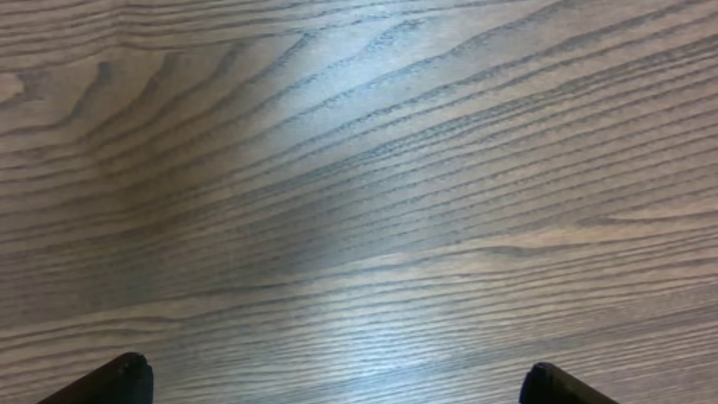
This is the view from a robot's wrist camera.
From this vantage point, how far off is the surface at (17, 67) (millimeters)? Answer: approx. 198 mm
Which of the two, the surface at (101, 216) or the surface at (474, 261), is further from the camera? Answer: the surface at (474, 261)
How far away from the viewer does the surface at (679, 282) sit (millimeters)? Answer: approx. 285 mm
